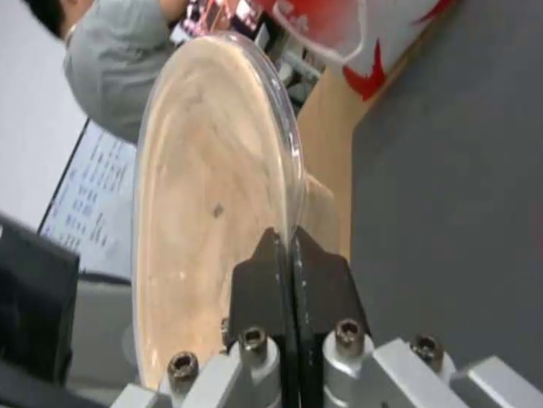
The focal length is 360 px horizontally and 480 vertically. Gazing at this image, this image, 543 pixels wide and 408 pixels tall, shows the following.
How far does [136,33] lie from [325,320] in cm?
115.7

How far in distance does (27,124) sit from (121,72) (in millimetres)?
2270

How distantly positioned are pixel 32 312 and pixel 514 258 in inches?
26.93

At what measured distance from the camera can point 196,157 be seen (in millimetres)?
183

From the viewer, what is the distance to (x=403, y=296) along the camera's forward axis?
460 mm

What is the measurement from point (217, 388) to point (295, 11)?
532 millimetres

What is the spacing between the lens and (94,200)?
2543 mm

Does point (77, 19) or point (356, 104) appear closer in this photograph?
point (356, 104)

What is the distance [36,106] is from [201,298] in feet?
11.042

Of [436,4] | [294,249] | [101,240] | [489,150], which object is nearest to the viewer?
[294,249]

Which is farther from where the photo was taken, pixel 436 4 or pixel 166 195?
pixel 436 4

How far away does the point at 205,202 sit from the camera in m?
0.184

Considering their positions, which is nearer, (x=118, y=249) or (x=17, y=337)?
(x=17, y=337)

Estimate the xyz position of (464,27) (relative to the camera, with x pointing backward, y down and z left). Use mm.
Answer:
(-526, -186, -272)

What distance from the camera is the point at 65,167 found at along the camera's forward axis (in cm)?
257.9

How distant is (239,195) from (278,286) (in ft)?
0.219

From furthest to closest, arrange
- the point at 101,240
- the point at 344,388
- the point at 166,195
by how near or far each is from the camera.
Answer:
the point at 101,240 > the point at 166,195 > the point at 344,388

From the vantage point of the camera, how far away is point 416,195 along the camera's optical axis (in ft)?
1.647

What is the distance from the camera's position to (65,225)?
2385 mm

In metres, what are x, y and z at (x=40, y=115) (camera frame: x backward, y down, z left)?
(-2.874, -0.549, 1.906)

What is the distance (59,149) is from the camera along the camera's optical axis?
284.7 centimetres

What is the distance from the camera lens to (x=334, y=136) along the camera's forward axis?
2.664 ft

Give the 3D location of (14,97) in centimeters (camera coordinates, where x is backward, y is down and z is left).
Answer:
(-282.8, -65.3, 209.7)
